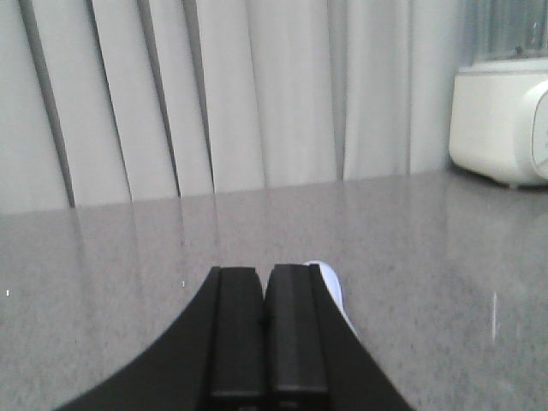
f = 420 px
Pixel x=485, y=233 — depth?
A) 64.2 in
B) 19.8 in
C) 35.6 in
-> B
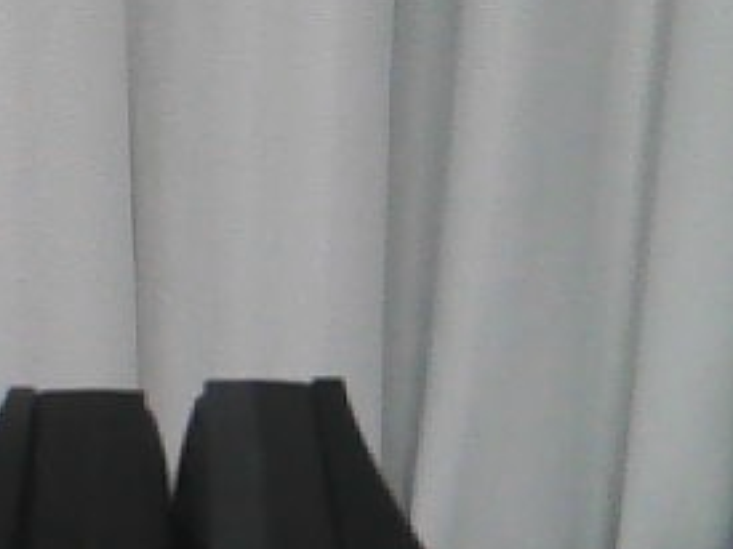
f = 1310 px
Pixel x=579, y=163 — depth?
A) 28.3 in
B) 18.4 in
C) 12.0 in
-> A
